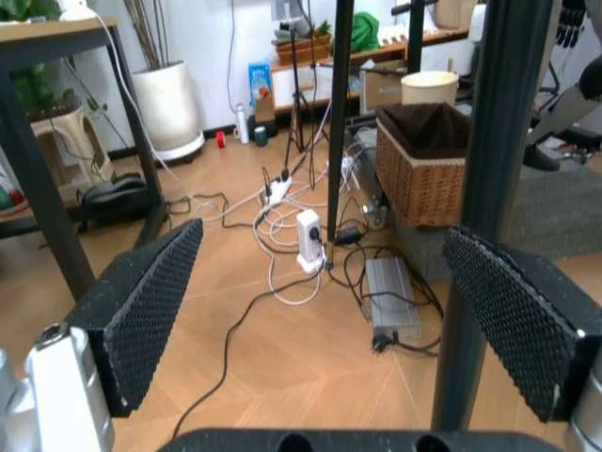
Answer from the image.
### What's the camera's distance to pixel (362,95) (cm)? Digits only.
217.3

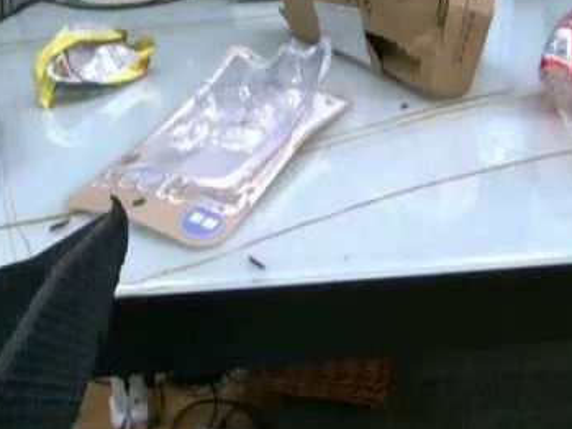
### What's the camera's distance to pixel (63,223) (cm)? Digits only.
28.3

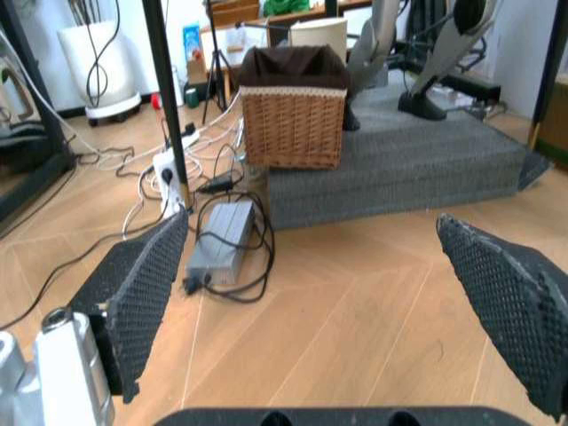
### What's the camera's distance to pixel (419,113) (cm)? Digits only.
113.0

